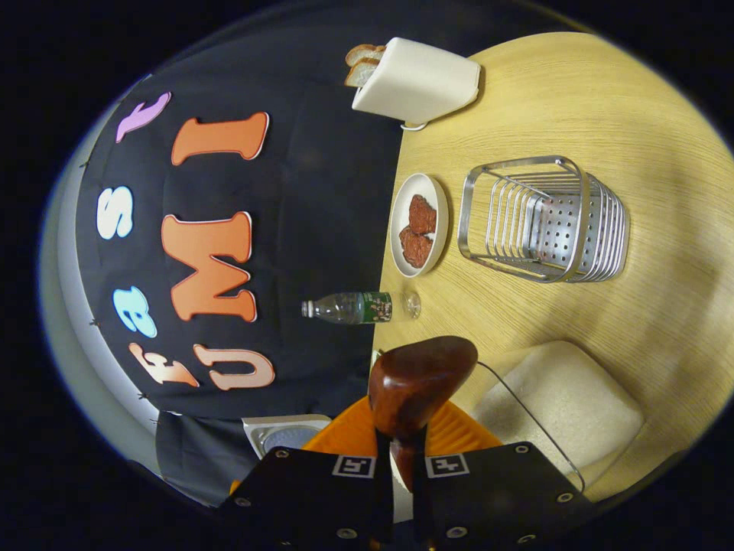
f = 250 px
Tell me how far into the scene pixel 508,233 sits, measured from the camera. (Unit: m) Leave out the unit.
0.237
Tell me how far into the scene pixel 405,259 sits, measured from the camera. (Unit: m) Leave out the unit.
0.477
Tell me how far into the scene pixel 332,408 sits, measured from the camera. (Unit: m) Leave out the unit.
0.864
